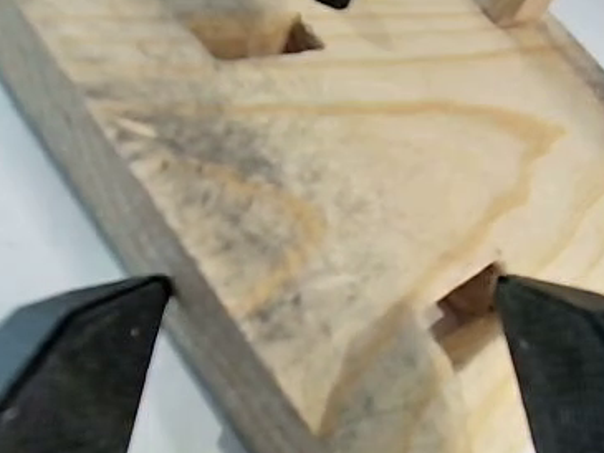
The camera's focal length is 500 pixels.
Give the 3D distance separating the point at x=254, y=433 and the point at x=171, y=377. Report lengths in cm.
About 2.1cm
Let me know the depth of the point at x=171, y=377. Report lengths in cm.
About 10.0cm
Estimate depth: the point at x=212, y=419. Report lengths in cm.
About 9.8cm
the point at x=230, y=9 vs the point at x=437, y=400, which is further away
The point at x=230, y=9
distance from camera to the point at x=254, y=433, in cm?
About 9.4cm
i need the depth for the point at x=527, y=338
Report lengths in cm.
About 8.4cm
